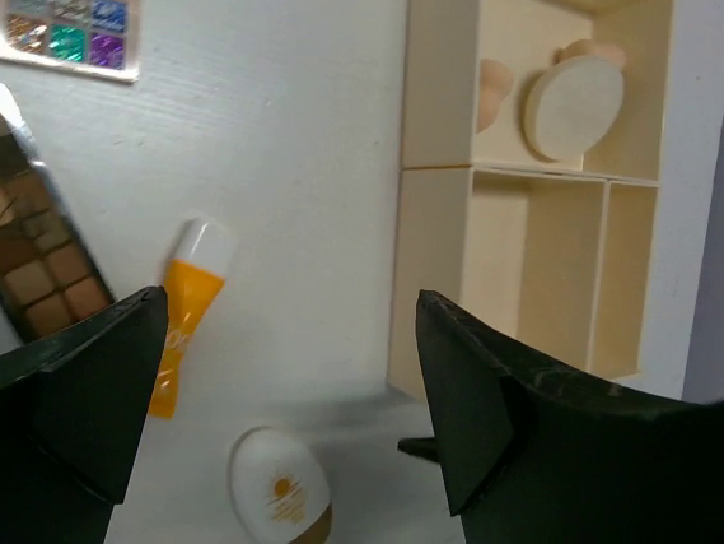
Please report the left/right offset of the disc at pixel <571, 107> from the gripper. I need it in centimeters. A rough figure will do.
22 cm to the right, approximately.
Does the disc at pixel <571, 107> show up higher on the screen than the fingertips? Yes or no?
Yes.
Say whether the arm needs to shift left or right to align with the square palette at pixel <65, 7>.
Should be left.
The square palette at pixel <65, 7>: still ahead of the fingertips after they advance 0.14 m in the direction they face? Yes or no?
Yes.
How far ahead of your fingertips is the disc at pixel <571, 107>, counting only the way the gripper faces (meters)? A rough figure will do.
Roughly 0.27 m.
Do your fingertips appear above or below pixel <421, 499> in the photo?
The fingertips appear above pixel <421, 499> in the photo.
